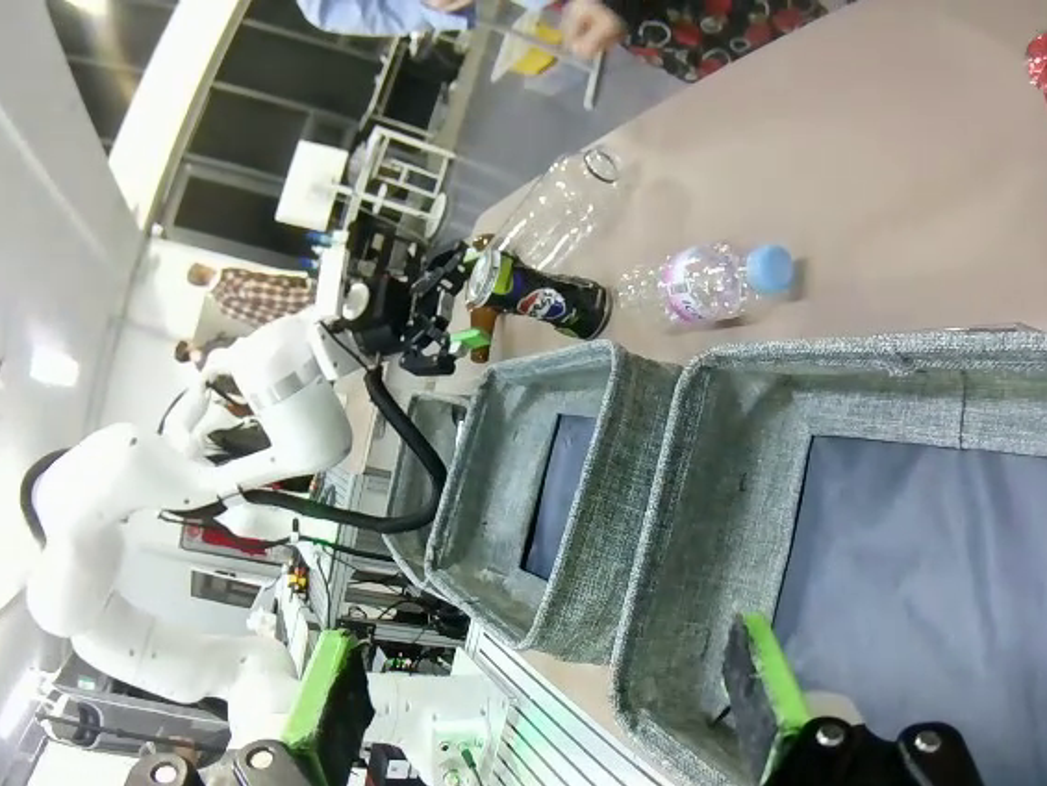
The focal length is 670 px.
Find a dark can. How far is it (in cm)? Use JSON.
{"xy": [571, 304], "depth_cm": 64.1}
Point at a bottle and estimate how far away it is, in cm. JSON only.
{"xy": [712, 282], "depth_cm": 43.5}
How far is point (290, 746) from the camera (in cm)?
9.9
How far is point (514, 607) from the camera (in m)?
0.591
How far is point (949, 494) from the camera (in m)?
0.282
